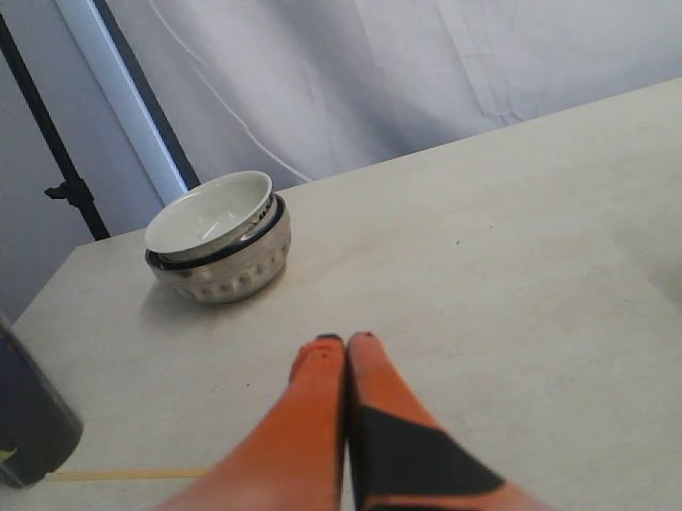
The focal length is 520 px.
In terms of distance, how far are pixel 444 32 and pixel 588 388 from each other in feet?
1.63

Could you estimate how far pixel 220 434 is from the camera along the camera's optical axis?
37.3 centimetres

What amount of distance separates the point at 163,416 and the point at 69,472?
72 millimetres

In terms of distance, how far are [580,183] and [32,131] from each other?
2.489ft

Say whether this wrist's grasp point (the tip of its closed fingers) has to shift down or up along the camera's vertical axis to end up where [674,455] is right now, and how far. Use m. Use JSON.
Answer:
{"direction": "down", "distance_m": 0.083}

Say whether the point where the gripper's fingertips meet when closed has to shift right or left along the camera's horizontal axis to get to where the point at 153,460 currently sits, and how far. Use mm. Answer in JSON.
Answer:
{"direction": "left", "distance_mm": 131}

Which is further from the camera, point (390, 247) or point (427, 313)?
point (390, 247)

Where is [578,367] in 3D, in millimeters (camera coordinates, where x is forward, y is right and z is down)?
(334, 151, 86)

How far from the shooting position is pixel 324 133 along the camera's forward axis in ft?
2.45

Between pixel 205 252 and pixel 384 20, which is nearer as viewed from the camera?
pixel 205 252

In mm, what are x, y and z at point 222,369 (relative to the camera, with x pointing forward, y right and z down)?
(432, -96, 114)

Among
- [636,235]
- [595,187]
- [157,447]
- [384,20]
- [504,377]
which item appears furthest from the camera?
[384,20]

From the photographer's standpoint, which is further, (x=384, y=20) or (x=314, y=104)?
(x=314, y=104)

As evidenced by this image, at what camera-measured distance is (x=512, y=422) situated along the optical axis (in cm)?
31.5

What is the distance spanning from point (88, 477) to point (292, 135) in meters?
0.50

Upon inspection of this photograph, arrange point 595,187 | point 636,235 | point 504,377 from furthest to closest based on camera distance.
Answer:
point 595,187 → point 636,235 → point 504,377

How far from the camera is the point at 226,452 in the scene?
1.172 feet

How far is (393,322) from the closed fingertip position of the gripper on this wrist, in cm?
30.7

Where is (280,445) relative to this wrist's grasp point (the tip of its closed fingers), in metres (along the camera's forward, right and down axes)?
(-0.047, -0.010, -0.002)

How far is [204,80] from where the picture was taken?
700 mm

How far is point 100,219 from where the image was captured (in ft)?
2.60

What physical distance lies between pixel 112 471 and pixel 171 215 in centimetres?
24.2

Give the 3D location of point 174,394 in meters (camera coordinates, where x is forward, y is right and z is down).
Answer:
(0.423, -0.132, 0.131)

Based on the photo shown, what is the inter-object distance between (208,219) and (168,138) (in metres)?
0.26

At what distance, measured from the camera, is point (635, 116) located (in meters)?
0.61

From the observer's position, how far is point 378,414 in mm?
82

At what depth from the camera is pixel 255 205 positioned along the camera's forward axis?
51.8 centimetres
